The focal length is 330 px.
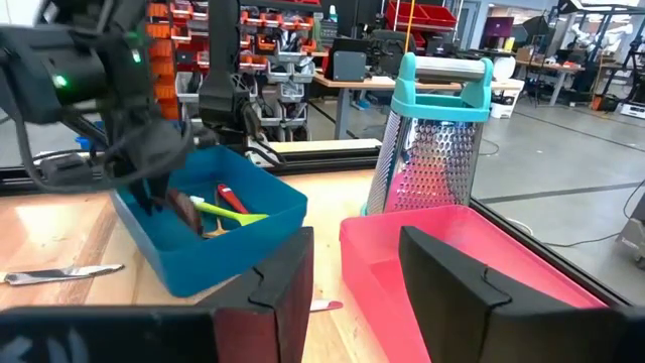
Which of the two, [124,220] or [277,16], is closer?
[124,220]

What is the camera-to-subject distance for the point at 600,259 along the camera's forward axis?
5.745 ft

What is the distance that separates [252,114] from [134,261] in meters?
0.295

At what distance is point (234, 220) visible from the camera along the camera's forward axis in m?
0.439

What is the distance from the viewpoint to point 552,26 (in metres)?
4.626

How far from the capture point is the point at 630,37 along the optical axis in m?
4.462

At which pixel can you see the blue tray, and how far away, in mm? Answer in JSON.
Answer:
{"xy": [217, 264], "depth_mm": 346}

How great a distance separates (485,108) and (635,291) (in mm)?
1839

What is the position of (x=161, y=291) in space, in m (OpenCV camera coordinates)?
(-0.172, 0.117, 0.341)

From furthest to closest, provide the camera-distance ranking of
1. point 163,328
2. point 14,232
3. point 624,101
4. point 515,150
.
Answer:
point 624,101, point 515,150, point 14,232, point 163,328

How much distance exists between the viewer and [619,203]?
7.815 feet

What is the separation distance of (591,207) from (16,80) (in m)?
2.997

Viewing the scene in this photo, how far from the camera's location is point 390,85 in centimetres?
214.0

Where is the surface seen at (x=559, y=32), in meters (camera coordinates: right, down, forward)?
(3.450, -2.170, 4.670)

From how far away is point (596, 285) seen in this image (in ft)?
1.249

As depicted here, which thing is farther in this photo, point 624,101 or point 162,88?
point 624,101

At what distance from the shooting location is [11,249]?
0.378 meters

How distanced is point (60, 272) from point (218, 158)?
26.0 cm
